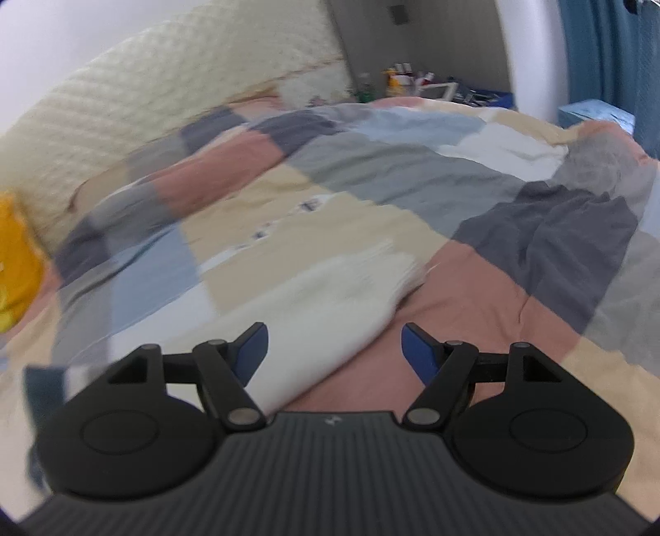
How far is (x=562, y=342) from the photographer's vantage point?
155 millimetres

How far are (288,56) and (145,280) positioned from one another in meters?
0.818

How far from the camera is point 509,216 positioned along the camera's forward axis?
0.846 feet

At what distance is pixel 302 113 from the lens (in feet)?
2.174

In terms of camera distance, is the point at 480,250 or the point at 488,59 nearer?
the point at 480,250

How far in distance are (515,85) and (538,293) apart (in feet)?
3.494

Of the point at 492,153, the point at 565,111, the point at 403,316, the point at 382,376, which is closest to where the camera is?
the point at 382,376

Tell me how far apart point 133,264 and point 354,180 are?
413mm

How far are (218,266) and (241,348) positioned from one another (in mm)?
298

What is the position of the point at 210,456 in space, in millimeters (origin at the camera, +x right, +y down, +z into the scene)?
(-23, 37, 44)

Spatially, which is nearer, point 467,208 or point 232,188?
point 467,208

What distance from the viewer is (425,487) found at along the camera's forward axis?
0.122 feet

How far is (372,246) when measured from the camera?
0.982 feet

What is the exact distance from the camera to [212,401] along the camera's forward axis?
0.060 metres

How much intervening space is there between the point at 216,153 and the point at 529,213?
558mm

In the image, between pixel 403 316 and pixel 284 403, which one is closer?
pixel 284 403

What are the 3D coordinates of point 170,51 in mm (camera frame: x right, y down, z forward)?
(-487, -610, 654)

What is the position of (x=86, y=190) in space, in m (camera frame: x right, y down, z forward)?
(-0.715, -0.191, 0.643)

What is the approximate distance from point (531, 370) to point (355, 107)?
2.314 ft

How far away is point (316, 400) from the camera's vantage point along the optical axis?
189 mm

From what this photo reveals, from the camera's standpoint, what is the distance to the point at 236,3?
0.679 metres

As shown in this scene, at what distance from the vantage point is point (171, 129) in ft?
2.448

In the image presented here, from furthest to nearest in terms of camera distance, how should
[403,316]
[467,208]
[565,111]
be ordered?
[565,111] → [467,208] → [403,316]
